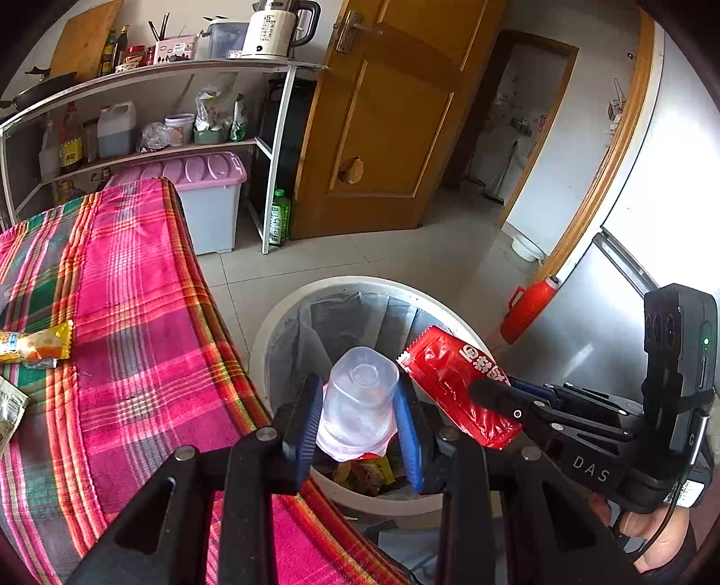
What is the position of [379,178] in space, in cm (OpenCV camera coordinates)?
(10.4, -58.2, 113.0)

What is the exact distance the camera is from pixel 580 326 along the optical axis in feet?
1.46

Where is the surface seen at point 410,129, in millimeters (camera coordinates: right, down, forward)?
(237, -781, 1004)

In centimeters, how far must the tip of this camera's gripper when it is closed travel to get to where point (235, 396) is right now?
6.7

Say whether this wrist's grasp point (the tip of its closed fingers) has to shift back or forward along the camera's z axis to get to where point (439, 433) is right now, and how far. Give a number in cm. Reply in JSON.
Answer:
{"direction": "back", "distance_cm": 5.5}

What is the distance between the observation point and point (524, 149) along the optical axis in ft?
8.23

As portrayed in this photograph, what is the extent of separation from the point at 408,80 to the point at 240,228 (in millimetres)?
950

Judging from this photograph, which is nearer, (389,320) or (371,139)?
(389,320)

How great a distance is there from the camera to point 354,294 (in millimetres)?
306

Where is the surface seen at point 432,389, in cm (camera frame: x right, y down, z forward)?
(5.1, 5.3, 17.3)

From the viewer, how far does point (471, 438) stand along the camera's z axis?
0.238 ft

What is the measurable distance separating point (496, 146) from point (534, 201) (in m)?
1.20

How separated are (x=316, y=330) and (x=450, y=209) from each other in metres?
2.08

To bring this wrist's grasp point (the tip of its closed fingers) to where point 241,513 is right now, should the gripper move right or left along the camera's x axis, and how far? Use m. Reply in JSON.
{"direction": "left", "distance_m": 0.024}

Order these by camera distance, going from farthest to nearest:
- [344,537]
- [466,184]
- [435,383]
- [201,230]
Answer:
[466,184]
[201,230]
[435,383]
[344,537]

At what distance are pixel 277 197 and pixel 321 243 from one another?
306 millimetres

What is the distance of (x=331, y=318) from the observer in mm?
309

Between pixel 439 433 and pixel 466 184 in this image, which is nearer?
pixel 439 433

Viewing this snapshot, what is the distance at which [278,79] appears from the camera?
837 mm

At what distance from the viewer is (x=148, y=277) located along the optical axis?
0.565 ft

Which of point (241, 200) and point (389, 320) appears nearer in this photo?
point (389, 320)

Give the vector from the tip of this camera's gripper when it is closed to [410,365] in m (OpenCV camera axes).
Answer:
(0.037, 0.003, 0.053)

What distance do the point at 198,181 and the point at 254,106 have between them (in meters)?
0.49

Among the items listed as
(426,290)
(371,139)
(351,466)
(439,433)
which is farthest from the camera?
(426,290)

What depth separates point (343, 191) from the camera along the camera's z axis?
1.09 meters

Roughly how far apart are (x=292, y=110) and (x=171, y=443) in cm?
109.2

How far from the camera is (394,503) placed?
14.9 cm
